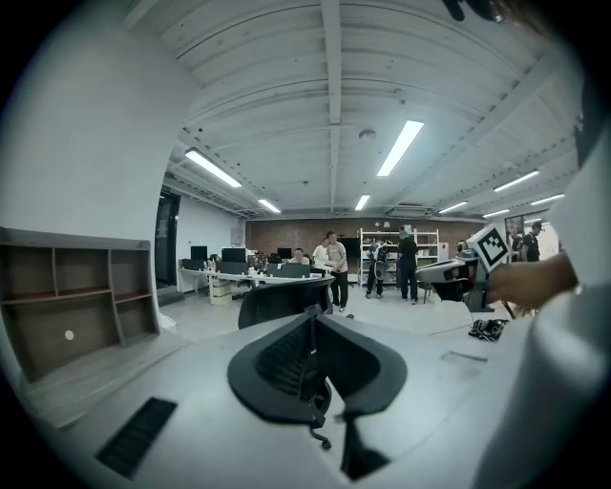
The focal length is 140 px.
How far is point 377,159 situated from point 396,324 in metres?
3.038

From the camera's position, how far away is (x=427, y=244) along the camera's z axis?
4549mm

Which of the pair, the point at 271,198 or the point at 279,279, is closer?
the point at 279,279

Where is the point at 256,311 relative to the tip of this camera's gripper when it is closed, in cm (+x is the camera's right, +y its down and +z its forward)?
(-14.8, 13.3, 25.8)

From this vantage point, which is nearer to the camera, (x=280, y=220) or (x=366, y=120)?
(x=366, y=120)

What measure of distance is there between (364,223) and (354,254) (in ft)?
3.901

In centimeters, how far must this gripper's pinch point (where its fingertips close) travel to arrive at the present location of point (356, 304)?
362.4

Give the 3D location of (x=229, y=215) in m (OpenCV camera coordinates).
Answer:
(-3.048, -1.164, 5.257)

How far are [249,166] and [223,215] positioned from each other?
10.049 feet

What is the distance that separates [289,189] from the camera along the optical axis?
12.817 ft

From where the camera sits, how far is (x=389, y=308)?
9.283 feet

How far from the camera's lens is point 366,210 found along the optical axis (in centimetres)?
505.9

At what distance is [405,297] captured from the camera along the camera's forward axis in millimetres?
3184

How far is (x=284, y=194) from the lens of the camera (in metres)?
4.237

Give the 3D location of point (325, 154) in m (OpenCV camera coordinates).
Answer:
(0.326, -1.615, 2.318)

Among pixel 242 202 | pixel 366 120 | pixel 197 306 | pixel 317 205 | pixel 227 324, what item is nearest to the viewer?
pixel 366 120

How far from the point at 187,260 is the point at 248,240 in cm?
271.0

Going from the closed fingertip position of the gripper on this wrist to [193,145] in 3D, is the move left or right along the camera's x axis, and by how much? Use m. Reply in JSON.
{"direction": "left", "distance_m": 1.773}

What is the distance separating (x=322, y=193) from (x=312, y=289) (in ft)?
13.257

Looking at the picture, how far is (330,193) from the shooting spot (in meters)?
4.010

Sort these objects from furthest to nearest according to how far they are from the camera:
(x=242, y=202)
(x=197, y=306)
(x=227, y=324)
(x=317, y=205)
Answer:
(x=317, y=205)
(x=242, y=202)
(x=197, y=306)
(x=227, y=324)

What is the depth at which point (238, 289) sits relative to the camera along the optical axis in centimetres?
418.0

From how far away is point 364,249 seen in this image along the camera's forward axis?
497.4 cm

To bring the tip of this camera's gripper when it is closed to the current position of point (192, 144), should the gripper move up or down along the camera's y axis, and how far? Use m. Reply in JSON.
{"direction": "up", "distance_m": 1.605}

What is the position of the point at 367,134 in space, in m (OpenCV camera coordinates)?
(0.680, -1.250, 1.326)

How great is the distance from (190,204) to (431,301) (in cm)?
722.2

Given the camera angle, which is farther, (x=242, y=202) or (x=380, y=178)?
(x=242, y=202)
